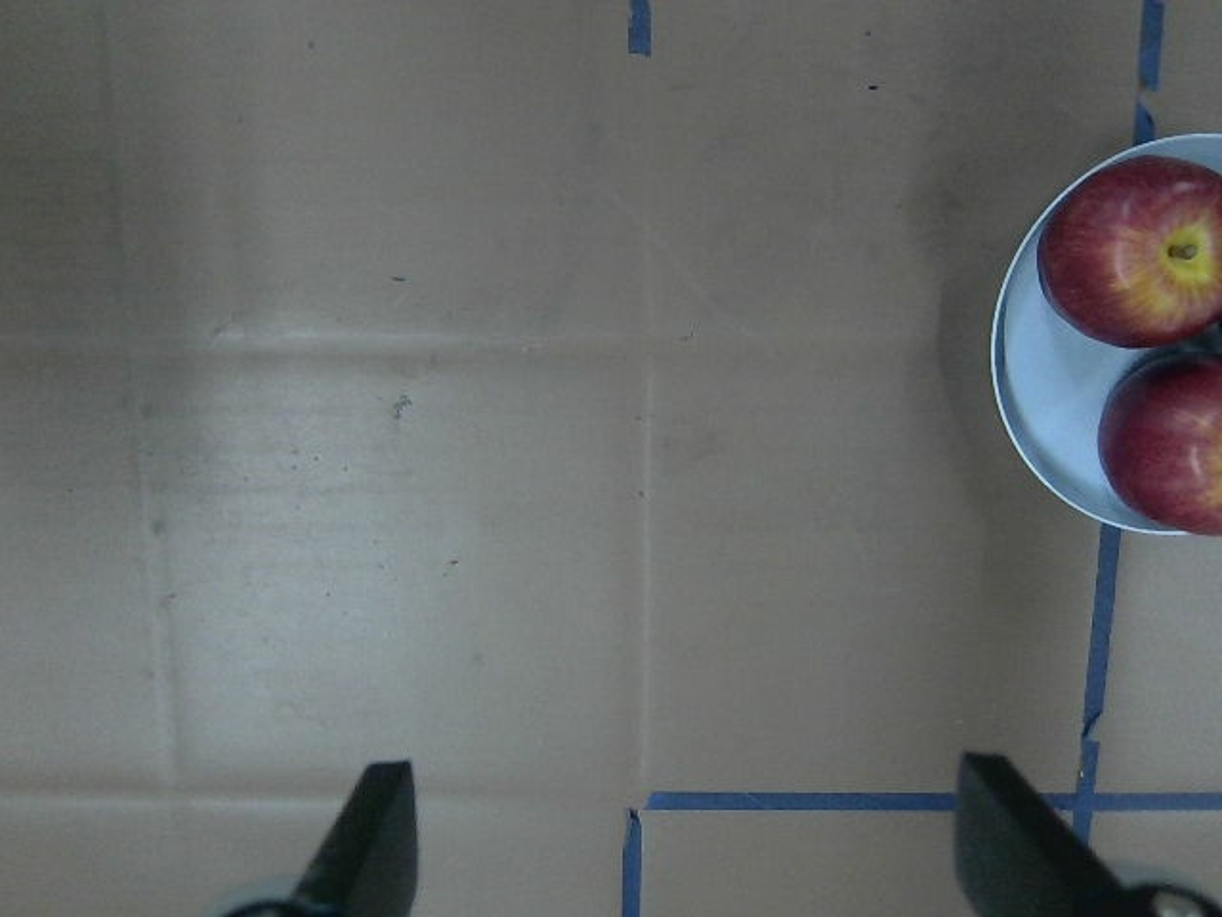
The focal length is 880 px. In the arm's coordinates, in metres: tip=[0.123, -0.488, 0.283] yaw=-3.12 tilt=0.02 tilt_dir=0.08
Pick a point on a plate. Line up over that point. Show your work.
Plate: pixel (1054, 373)
Where the gripper would land: (652, 523)
Offset right in the image ≈ 0.191 m
Offset up in the image ≈ 0.072 m
Image right, in the arm's axes = (cos(yaw), sin(yaw)) = (cos(-3.12), sin(-3.12)) = (-1.000, -0.022)
Image up, in the arm's axes = (-sin(yaw), cos(yaw)) = (0.022, -1.000)
Move = offset right × image right + offset up × image up = 0.191 × (-1.000, -0.022) + 0.072 × (0.022, -1.000) = (-0.189, -0.076) m
Goal = tip + move = (0.123, -0.488) + (-0.189, -0.076) = (-0.066, -0.564) m
Distance to move = √((-0.189)² + (-0.076)²) = 0.204 m
Lined up to begin with (within 0.02 m)? 0.204 ≥ 0.02, so no
